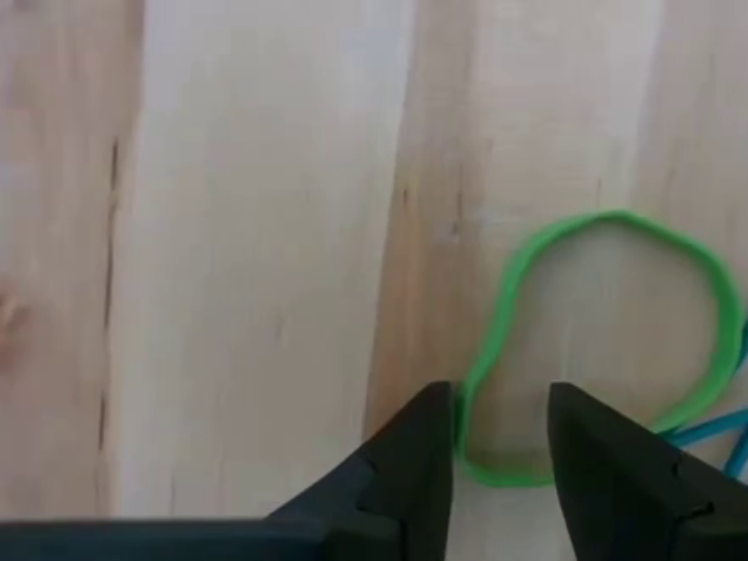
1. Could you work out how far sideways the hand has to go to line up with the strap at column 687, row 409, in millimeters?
Close to 30 millimeters to the right.
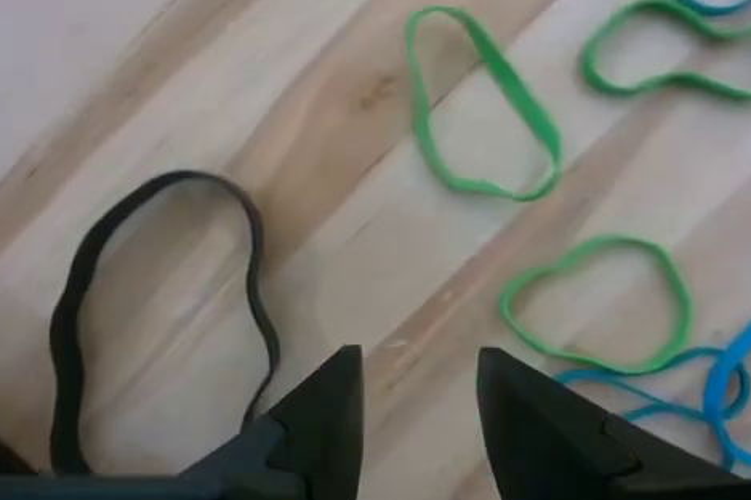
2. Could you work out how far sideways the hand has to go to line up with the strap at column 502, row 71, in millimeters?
Close to 31 millimeters to the right.
